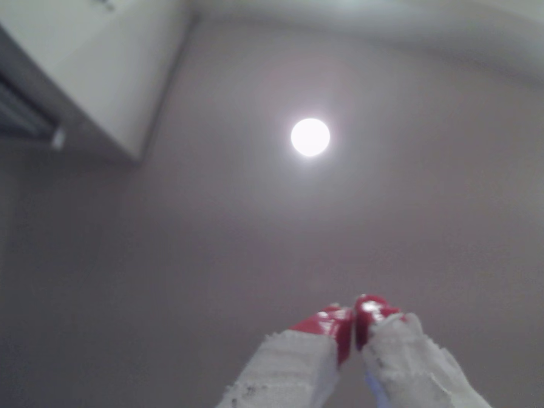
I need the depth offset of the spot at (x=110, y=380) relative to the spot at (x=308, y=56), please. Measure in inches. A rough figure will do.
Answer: About -6in
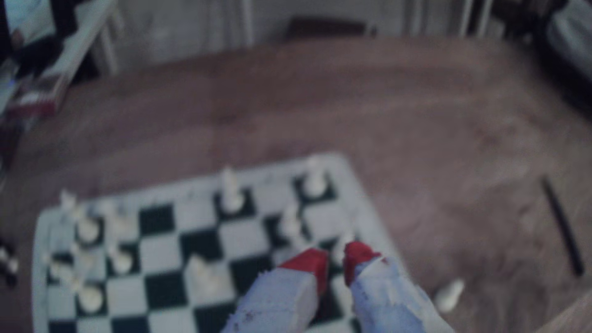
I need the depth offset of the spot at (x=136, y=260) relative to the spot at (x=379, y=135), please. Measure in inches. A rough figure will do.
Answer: About -5in
